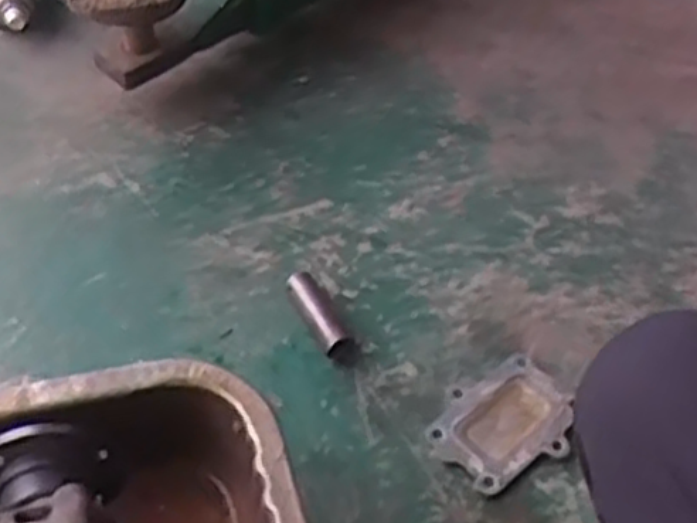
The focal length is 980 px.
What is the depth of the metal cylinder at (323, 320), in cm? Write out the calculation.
Edge pixels: (297, 271), (341, 349)
Actual size ≈ 7.7 cm
Size in pixels = √((341 - 297)² + (349 - 271)²) = 90 px
Distance = focal length · actual size / size in pixels = 980 · 7.7 / 90 = 83.8 cm
